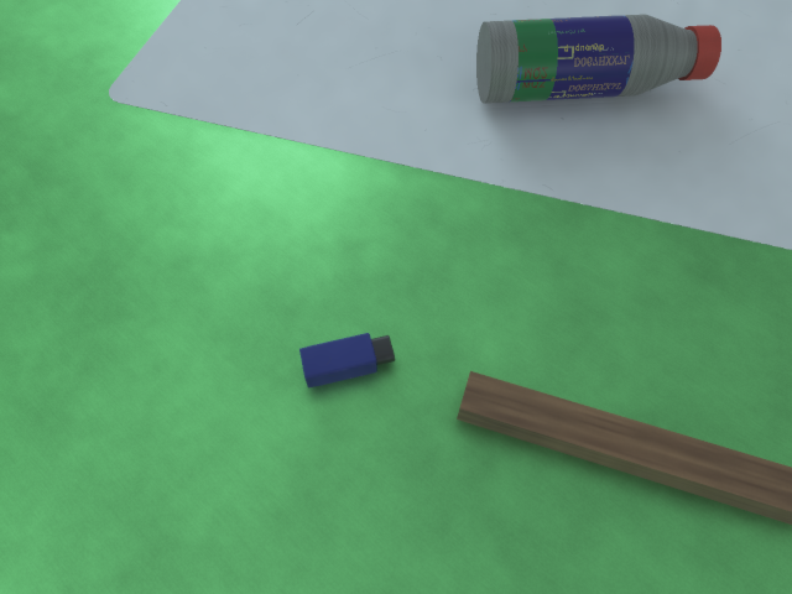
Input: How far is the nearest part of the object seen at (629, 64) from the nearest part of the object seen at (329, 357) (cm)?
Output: 16.0 cm
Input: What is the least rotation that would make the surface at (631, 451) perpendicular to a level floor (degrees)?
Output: 90°
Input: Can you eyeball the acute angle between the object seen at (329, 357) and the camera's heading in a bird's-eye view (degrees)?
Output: 76°
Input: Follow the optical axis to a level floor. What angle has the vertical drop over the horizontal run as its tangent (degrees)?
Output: 60°
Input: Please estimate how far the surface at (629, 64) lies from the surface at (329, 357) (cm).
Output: 23.4 cm
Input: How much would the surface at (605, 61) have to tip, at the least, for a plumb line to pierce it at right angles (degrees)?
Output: 57°
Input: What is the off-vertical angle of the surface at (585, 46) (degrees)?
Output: 54°
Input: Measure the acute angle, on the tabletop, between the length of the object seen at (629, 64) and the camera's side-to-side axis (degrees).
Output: 4°
